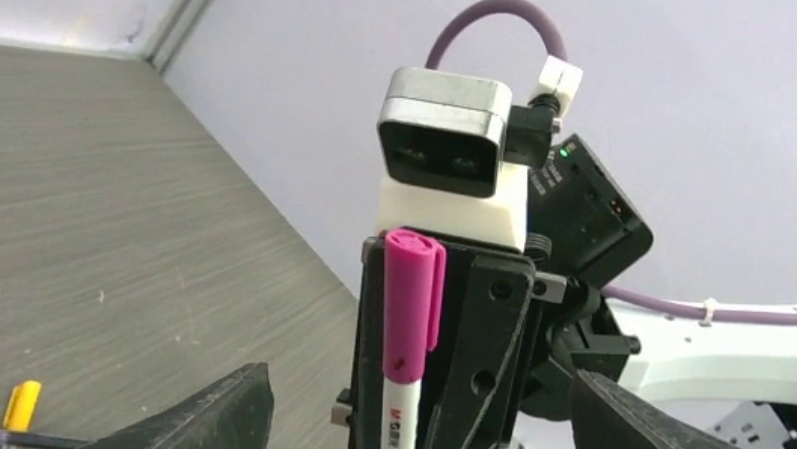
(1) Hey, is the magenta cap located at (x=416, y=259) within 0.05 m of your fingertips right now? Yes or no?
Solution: Yes.
